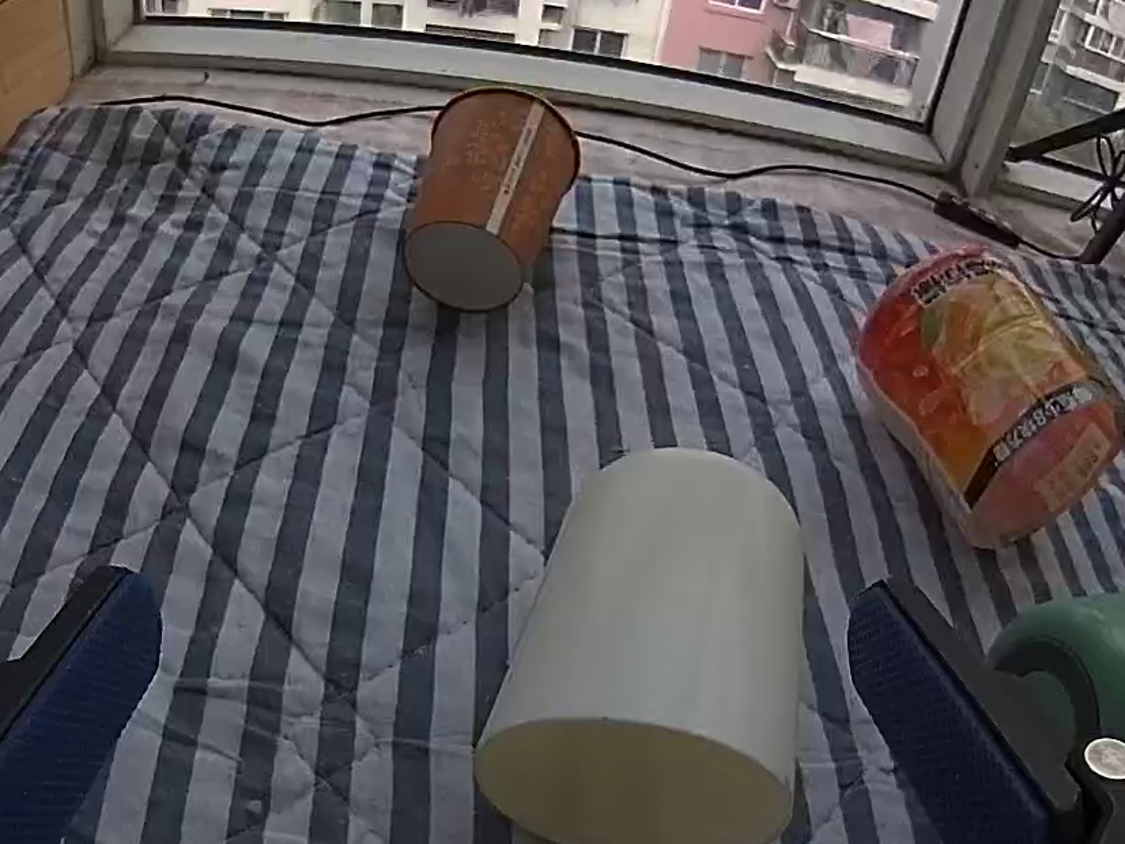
**Now find how far the brown paper cup at column 489, row 196 is from the white cup at column 657, row 673.**
22.3 centimeters

**Quick check: width of the brown paper cup at column 489, row 196?**
6.1 centimeters

**How long is the brown paper cup at column 489, row 196 please?**
10.6 centimeters

**I want to know how far the striped quilt at column 259, row 434 is from the camera.**
28.9 centimeters

**camera to the brown paper cup at column 489, row 196 distance pls**
33.9 centimeters

